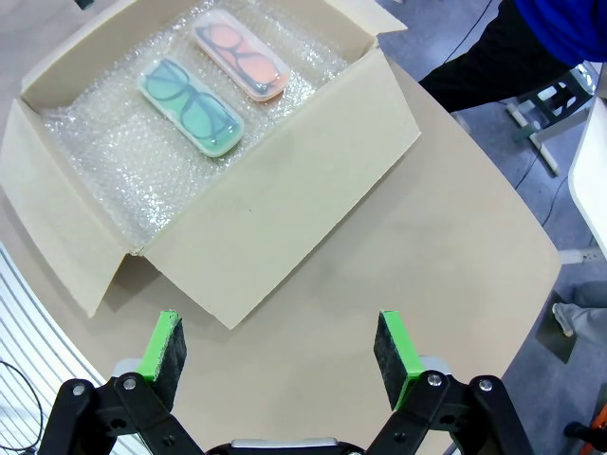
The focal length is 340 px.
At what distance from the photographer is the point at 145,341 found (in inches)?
14.26

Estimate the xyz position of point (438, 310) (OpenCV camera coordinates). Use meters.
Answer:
(0.180, 0.102, 0.429)

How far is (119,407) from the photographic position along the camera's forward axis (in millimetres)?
83

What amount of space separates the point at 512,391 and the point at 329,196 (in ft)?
5.423

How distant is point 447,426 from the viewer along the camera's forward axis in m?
0.093

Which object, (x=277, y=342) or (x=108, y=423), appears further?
(x=277, y=342)

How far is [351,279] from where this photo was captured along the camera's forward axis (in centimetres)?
41.3

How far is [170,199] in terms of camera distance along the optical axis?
14.97 inches

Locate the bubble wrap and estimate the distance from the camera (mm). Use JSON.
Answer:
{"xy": [124, 161], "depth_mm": 374}

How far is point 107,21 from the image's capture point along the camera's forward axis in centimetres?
30.6

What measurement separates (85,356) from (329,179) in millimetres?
364

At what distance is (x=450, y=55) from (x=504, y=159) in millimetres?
649

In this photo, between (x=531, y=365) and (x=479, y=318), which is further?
(x=531, y=365)

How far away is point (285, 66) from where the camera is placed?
0.410 meters

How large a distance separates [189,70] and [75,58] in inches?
6.11

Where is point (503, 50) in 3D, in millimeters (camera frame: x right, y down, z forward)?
(527, -487, 708)

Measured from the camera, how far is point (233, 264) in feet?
1.090

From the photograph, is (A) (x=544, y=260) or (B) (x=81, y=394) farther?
(A) (x=544, y=260)
